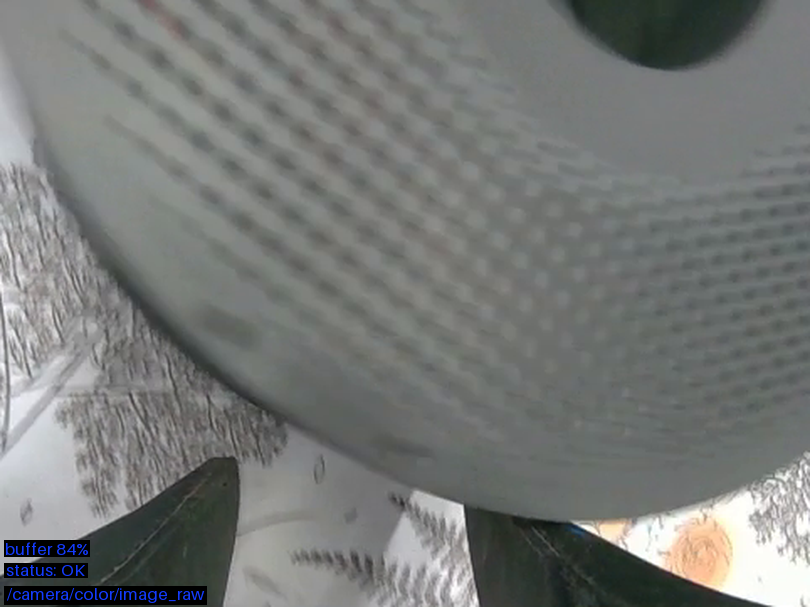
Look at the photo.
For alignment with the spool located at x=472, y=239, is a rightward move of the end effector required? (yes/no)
Yes.

